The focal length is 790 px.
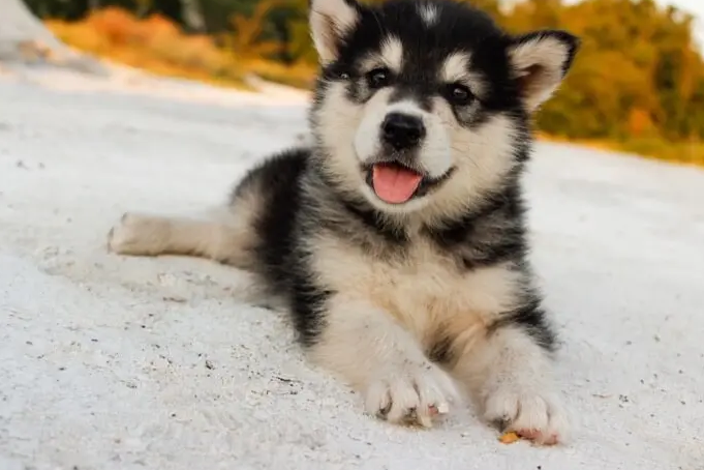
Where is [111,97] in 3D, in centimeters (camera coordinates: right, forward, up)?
(-253, 825, 144)

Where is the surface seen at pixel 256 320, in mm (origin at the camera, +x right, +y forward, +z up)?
(-350, 2904, -314)

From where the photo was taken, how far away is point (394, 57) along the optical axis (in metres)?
2.76

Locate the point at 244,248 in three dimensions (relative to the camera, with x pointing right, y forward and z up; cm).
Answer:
(-51, 375, -7)

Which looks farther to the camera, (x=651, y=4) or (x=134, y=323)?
(x=651, y=4)

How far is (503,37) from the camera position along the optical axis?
2.88 metres

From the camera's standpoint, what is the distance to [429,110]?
258 centimetres

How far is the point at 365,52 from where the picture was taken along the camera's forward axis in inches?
113

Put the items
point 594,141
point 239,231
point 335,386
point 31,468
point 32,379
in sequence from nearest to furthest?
point 31,468 < point 32,379 < point 335,386 < point 239,231 < point 594,141

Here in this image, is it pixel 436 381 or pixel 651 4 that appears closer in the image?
pixel 436 381

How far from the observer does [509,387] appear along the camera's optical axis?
2325 mm

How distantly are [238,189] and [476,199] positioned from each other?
1640mm

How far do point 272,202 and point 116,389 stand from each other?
1.84m

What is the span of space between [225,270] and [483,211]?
1300 millimetres

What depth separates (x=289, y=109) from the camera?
1025 cm

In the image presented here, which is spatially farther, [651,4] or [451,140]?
[651,4]

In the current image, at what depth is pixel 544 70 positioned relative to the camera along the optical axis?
2.94 metres

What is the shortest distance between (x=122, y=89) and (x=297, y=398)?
25.1 ft

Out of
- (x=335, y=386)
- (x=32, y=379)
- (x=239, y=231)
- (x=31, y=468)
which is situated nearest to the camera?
(x=31, y=468)

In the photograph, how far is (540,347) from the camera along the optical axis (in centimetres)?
263

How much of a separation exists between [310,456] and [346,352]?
2.11ft

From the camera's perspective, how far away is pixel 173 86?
10330mm

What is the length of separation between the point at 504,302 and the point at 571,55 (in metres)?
0.93
